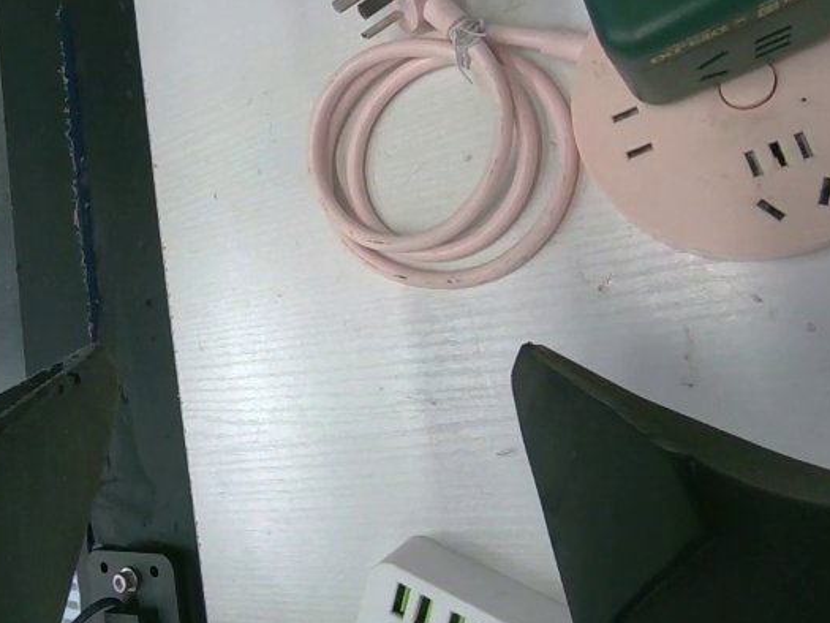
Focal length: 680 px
### Would the test x > width / 2 evaluate to true for the socket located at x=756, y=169? Return JSON.
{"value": "yes"}

### Say the socket is blown rightward. Does it drift toward the middle or the edge of the image? Return JSON.
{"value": "the edge"}

